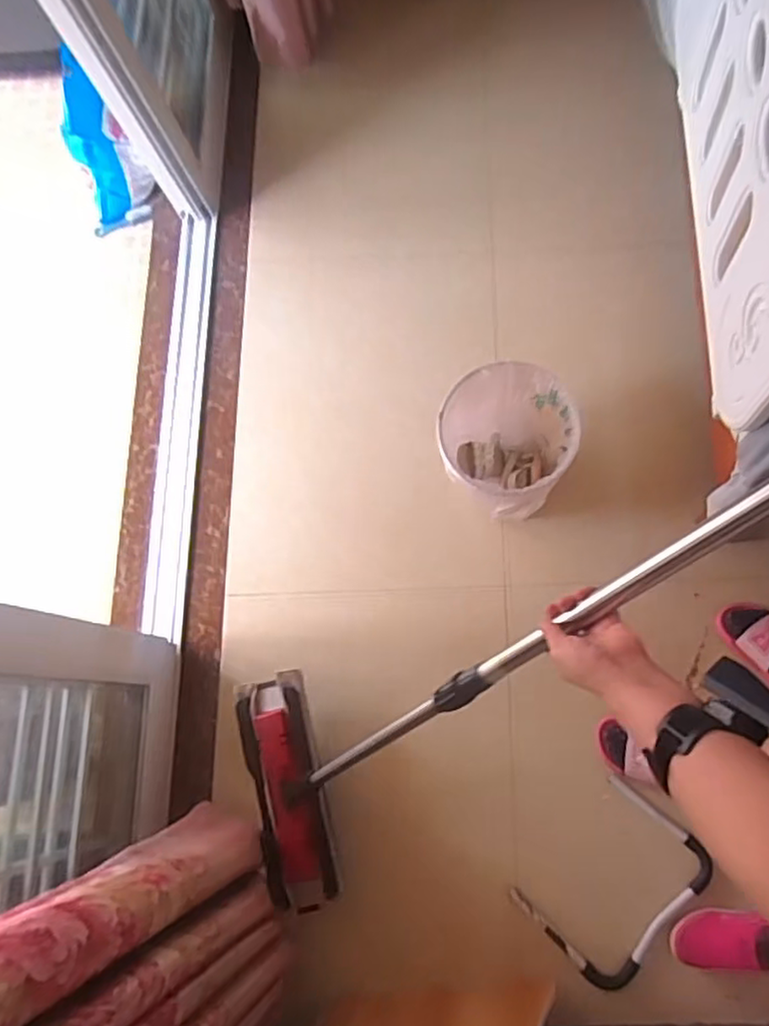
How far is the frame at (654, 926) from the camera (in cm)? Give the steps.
Edges: (671, 817), (556, 948)
Actual span ≈ 31.7 cm
Apparent span = sqrt((671 - 556)^2 + (948 - 817)^2) = 174 px
Focal length ≈ 660 px
Distance from the camera = focal length * actual span / apparent span = 660 * 31.7 / 174 = 120.2 cm
